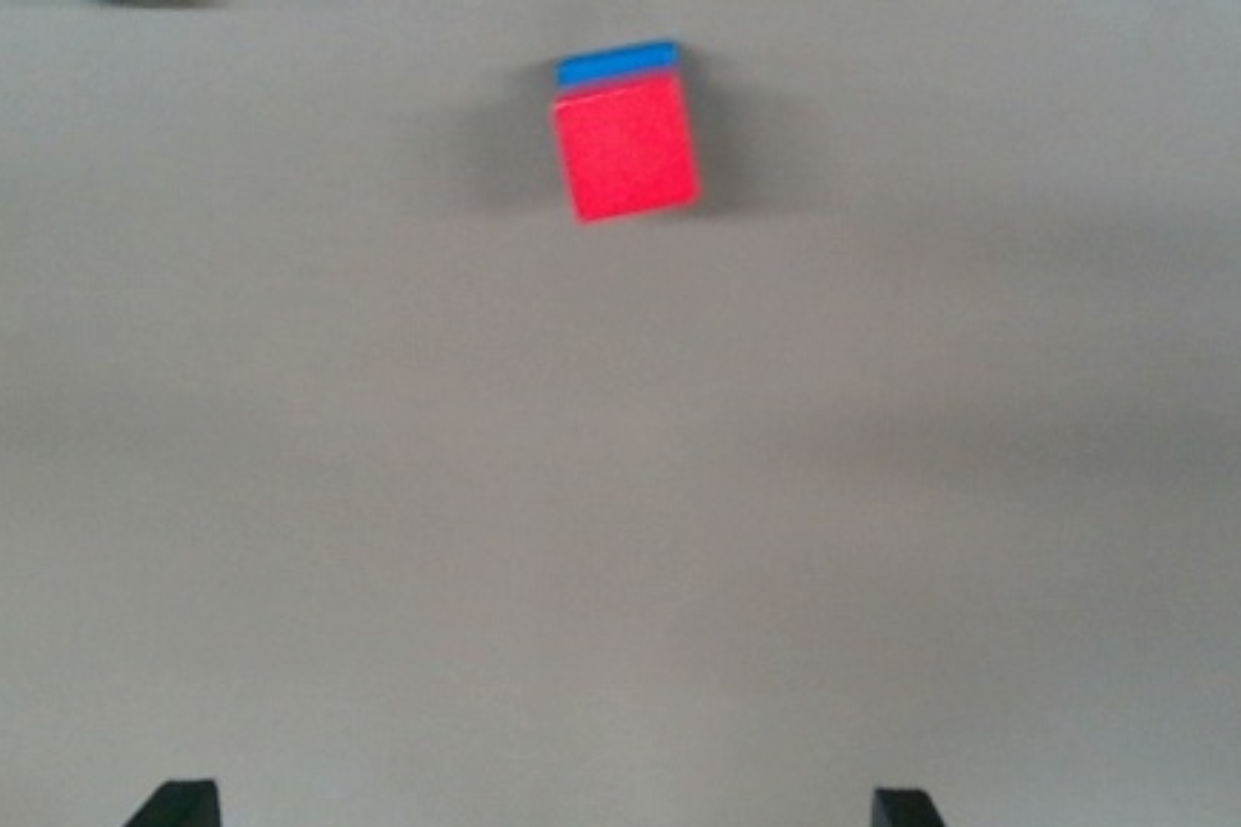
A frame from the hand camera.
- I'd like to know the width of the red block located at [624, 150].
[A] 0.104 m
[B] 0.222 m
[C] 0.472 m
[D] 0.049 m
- [D] 0.049 m
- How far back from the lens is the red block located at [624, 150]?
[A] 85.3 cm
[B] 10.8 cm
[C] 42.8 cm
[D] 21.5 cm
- [C] 42.8 cm
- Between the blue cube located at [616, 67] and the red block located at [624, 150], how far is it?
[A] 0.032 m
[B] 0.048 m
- [B] 0.048 m
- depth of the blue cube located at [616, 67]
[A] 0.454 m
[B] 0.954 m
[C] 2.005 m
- [A] 0.454 m
